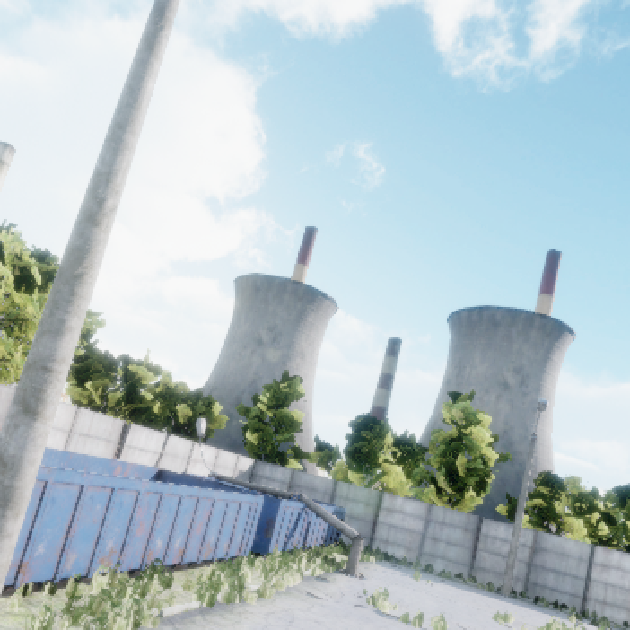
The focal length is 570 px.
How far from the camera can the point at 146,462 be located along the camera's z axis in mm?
24454

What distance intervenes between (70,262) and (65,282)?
22cm

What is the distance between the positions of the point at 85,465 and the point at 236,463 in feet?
57.6

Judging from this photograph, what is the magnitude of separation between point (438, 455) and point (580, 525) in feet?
29.7

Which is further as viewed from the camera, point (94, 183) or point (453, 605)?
point (453, 605)

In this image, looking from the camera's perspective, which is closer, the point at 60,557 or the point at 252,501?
the point at 60,557

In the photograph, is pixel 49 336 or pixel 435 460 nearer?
pixel 49 336

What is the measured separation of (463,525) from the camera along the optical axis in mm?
32051

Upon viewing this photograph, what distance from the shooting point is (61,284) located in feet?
19.1

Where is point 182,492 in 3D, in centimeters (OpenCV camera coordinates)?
(-339, 458, 1403)

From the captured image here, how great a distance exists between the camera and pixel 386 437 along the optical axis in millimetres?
40585

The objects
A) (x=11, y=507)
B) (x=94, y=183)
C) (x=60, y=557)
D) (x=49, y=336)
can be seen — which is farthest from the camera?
(x=60, y=557)

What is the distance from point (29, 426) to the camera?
5.41 metres

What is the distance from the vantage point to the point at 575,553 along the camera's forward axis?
30168 millimetres

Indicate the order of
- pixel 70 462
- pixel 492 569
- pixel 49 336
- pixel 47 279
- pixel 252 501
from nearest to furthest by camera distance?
pixel 49 336 → pixel 70 462 → pixel 252 501 → pixel 47 279 → pixel 492 569

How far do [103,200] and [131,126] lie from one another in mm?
910

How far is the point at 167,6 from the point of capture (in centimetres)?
688

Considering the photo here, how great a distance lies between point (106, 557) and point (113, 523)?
0.73 metres

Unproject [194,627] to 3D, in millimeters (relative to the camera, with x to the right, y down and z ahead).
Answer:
(-2290, 5972, 10180)

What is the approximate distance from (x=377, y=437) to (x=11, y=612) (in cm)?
3220

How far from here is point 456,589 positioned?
2648 centimetres

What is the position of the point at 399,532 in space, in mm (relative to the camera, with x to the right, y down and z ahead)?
(4956, 12973, 32756)

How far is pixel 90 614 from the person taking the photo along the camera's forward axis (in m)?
9.21
